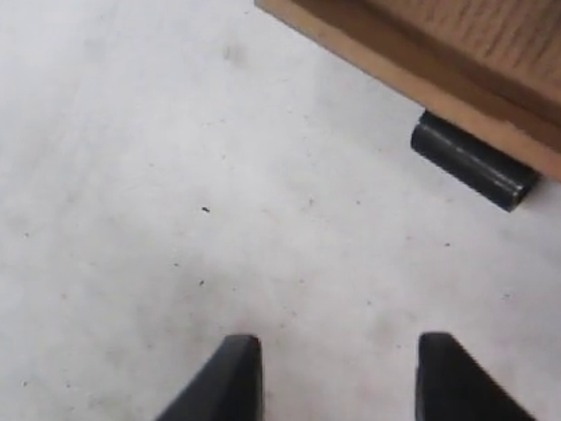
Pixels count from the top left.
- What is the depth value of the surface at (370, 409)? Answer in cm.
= 21.0
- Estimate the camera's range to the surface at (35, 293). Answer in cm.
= 28.3
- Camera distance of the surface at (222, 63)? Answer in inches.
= 9.0
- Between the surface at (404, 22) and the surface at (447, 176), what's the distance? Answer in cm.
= 4.8
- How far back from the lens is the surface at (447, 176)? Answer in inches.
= 7.5
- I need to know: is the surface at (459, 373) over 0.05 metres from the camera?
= Yes.
